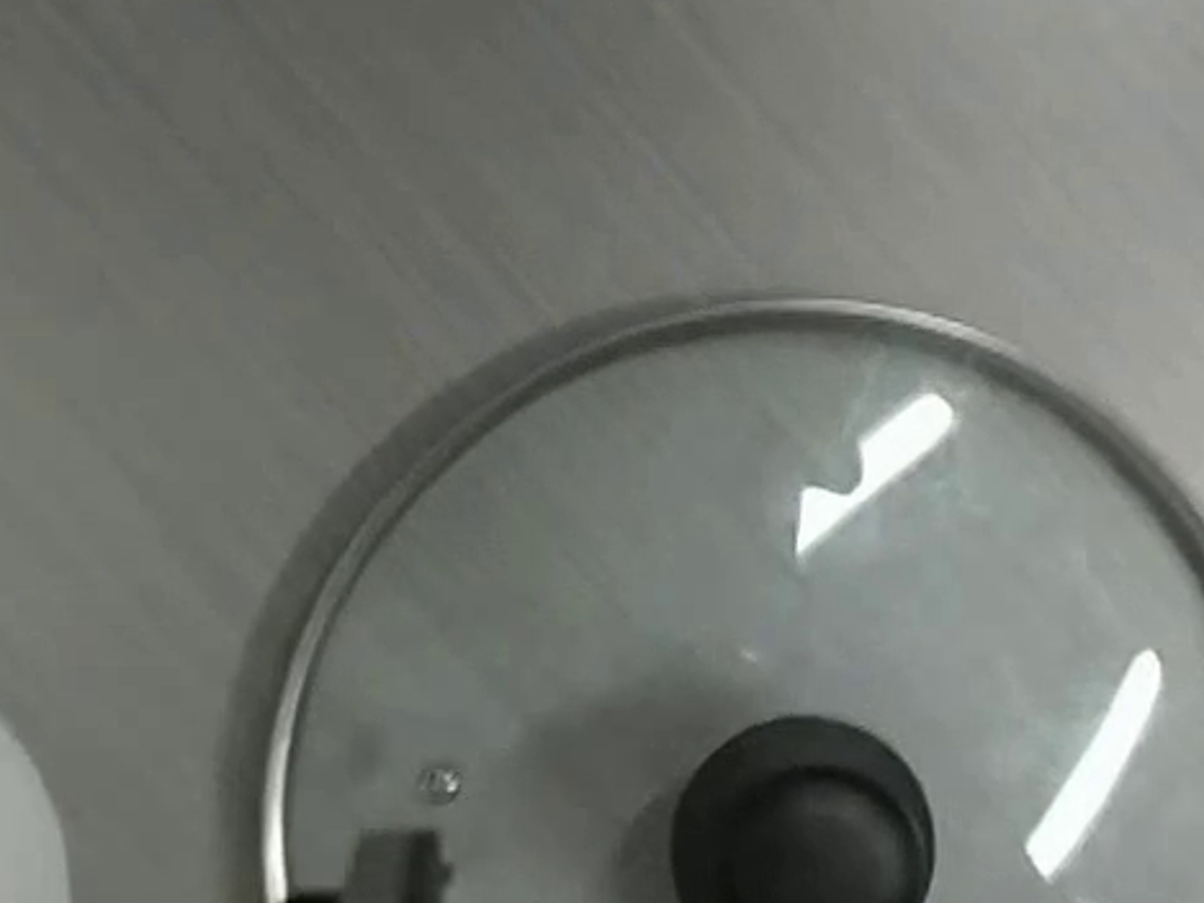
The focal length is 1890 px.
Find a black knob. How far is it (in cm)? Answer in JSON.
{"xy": [803, 824], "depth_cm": 40.1}
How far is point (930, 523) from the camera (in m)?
0.451
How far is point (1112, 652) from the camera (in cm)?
45.5
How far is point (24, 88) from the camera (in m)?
0.434
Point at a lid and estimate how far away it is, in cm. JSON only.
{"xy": [791, 657], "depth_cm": 45.3}
